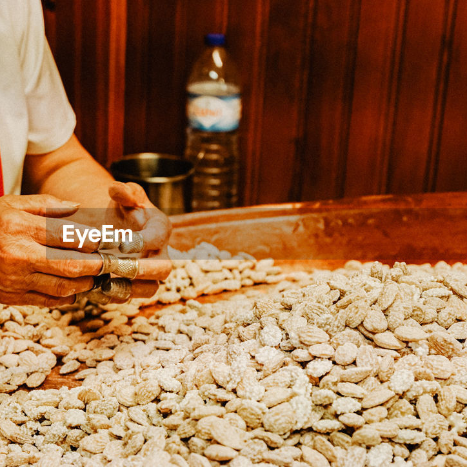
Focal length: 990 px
* **point-to-point distance the plastic water bottle at (214, 128)–the metal cup at (158, 178):** 14cm
* **the plastic water bottle real width:** 9cm
* **the plastic water bottle size along longest axis:** 30cm
* **the metal cup longest dimension:** 13cm
